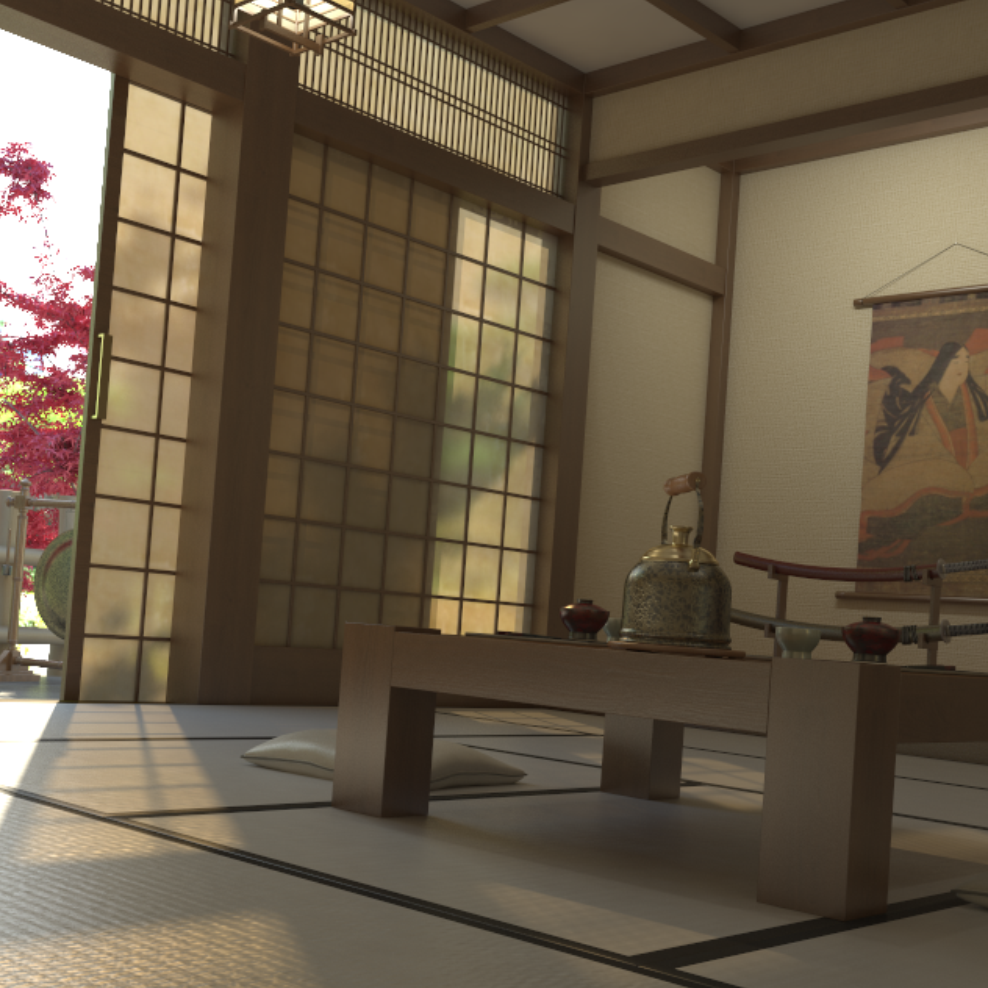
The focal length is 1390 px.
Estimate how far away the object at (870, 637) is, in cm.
246.4
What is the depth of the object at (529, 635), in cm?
286.2
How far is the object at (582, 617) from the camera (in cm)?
276.7
